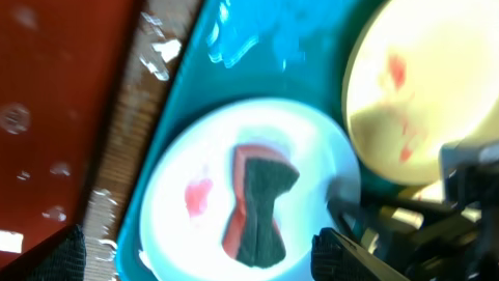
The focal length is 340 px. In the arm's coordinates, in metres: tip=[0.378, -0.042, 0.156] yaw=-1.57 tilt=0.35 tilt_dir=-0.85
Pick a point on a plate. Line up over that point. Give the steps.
Plate: pixel (438, 89)
Spot straight below the gripper: (140, 119)
Gap right in the image ~ 0.267 m
Gap up in the image ~ 0.018 m
Image right, in the arm's axes = (cos(yaw), sin(yaw)) = (cos(-1.57), sin(-1.57)) = (0.001, -1.000)
Image up, in the arm's axes = (-sin(yaw), cos(yaw)) = (1.000, 0.001)
Move = gap right * image right + gap up * image up = 0.267 * (0.001, -1.000) + 0.018 * (1.000, 0.001) = (0.018, -0.267) m
New position = tip + move = (0.378, -0.042) + (0.018, -0.267) = (0.396, -0.309) m
Distance to move = sqrt(0.018**2 + (-0.267)**2) = 0.268 m
Already lined up (within 0.02 m)? 0.268 >= 0.02, so no
